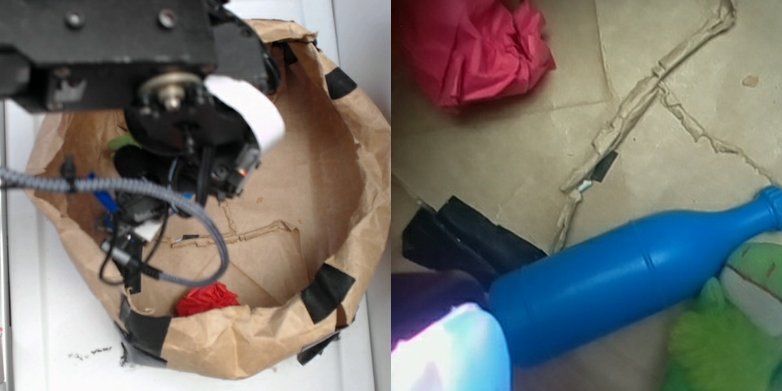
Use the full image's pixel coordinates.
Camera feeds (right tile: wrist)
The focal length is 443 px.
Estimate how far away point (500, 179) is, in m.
0.18
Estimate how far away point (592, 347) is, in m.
0.17
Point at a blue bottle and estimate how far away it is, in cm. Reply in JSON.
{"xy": [629, 276], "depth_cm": 14.9}
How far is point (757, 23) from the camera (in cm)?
17.8
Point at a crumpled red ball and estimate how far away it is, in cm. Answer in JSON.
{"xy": [468, 31], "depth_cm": 14.0}
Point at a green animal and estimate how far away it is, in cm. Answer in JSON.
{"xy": [741, 343], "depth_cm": 14.2}
